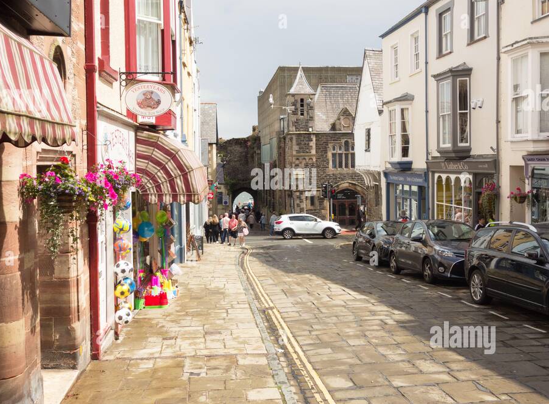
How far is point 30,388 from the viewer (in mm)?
6127

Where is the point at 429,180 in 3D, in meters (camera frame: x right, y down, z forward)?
(6.69, -0.94, 26.62)

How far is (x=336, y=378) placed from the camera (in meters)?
8.10

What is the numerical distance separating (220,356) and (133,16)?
22.0 ft

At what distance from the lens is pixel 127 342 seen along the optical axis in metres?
10.1

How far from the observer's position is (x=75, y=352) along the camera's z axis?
8153 millimetres

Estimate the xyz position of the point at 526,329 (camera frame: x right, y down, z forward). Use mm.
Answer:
(4296, 2176, 10486)

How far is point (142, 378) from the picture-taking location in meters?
8.04

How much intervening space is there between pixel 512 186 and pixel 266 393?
47.9ft

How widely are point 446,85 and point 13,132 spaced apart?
2216cm

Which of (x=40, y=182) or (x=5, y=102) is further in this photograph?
(x=40, y=182)

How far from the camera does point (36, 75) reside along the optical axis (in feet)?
17.4

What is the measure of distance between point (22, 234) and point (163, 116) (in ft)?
23.6

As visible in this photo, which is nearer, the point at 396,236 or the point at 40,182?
the point at 40,182

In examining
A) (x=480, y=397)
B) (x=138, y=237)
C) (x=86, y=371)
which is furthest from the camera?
(x=138, y=237)

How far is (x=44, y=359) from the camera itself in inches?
318

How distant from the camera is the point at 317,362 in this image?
29.2 feet

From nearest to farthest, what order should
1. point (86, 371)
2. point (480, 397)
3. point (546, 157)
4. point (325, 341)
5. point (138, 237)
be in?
point (480, 397)
point (86, 371)
point (325, 341)
point (138, 237)
point (546, 157)

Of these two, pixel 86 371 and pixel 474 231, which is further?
pixel 474 231

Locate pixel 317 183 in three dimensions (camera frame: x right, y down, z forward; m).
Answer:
(3.72, -1.63, 53.75)

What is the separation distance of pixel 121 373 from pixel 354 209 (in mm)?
45943

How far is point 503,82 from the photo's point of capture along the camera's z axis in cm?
1986

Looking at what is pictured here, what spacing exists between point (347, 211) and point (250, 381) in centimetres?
4603
